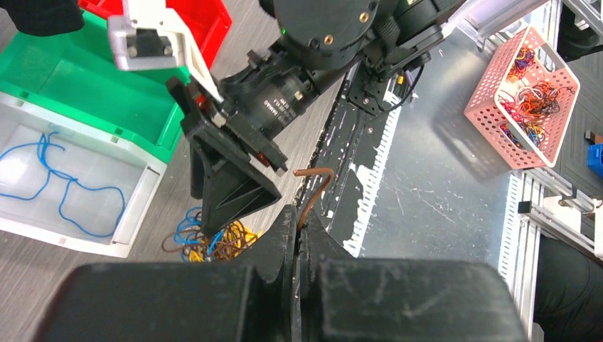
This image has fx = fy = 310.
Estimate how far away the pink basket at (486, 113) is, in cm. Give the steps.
Real size ≈ 23.7 cm
Edge pixels: (490, 61), (562, 141)
Size in the image = √((562 - 490)² + (141 - 61)²) = 108 px
Depth = focal length · real size / size in the image = 310 · 23.7 / 108 = 68.0 cm
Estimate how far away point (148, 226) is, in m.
0.396
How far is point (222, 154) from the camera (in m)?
0.217
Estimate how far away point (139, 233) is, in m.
0.391
